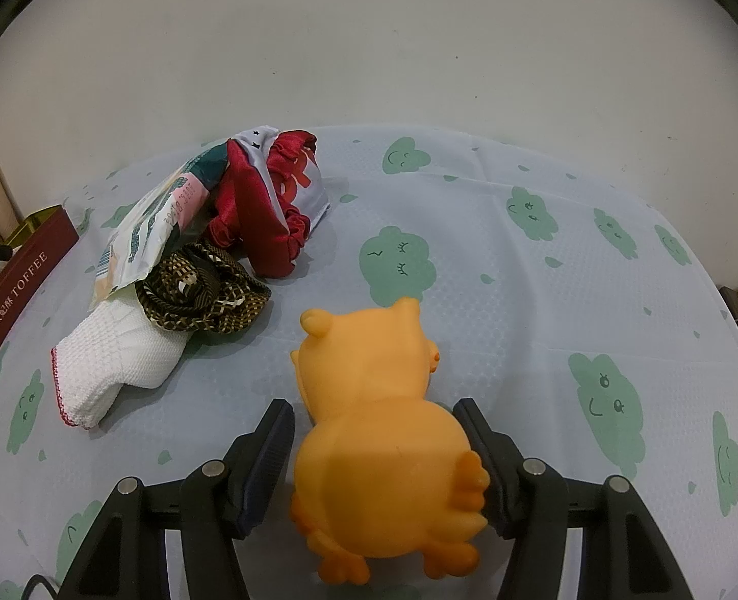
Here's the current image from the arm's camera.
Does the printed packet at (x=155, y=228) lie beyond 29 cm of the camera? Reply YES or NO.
NO

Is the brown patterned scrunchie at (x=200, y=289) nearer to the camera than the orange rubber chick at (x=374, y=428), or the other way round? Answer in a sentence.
I'd say the orange rubber chick.

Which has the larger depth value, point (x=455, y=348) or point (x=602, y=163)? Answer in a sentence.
Point (x=602, y=163) sits farther back.

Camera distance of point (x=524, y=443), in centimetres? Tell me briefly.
10.3 cm, roughly.

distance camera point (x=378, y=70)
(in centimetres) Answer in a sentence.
It's 27.6 cm away.

